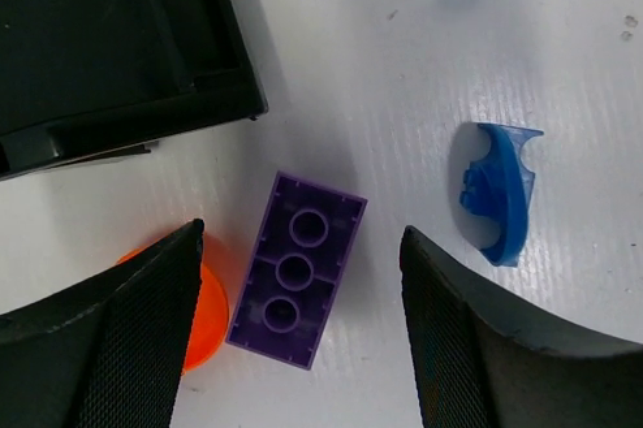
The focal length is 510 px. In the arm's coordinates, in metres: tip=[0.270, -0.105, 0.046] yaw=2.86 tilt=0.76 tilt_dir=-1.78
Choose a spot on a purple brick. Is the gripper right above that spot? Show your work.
Purple brick: at (294, 269)
Going straight down, the gripper lands at: (307, 220)
Offset right in the picture ≈ -0.005 m
Offset up in the picture ≈ -0.017 m
Picture right, in the arm's axes = (cos(yaw), sin(yaw)) = (cos(2.86), sin(2.86)) = (-0.961, 0.278)
Picture up, in the arm's axes = (-sin(yaw), cos(yaw)) = (-0.278, -0.961)
Move = offset right × picture right + offset up × picture up = -0.005 × (-0.961, 0.278) + (-0.017) × (-0.278, -0.961) = (0.010, 0.015) m
Goal = tip + move = (0.270, -0.105) + (0.010, 0.015) = (0.280, -0.090) m
Length of the move = √(0.010² + 0.015²) = 0.018 m
Lined up (within 0.02 m)? 0.018 < 0.02, so yes
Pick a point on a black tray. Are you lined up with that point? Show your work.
Black tray: at (218, 83)
Going straight down, the gripper lands at: (307, 220)
Offset right in the picture ≈ -0.024 m
Offset up in the picture ≈ 0.044 m
Picture right, in the arm's axes = (cos(yaw), sin(yaw)) = (cos(2.86), sin(2.86)) = (-0.961, 0.278)
Picture up, in the arm's axes = (-sin(yaw), cos(yaw)) = (-0.278, -0.961)
Move = offset right × picture right + offset up × picture up = -0.024 × (-0.961, 0.278) + 0.044 × (-0.278, -0.961) = (0.011, -0.049) m
Goal = tip + move = (0.270, -0.105) + (0.011, -0.049) = (0.281, -0.154) m
Length of the move = √(0.011² + (-0.049)²) = 0.050 m
Lined up (within 0.02 m)? 0.050 ≥ 0.02, so no
